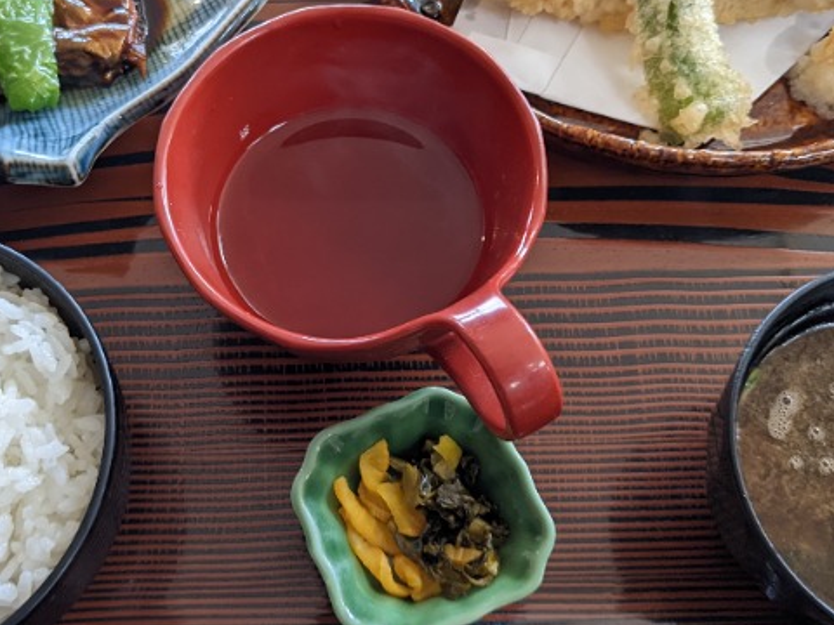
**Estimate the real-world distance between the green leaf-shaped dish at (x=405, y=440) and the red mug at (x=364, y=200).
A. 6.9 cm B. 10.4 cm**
A.

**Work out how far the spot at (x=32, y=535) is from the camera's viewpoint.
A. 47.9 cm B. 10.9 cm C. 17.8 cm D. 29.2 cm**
D.

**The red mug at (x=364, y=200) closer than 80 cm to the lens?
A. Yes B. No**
A.

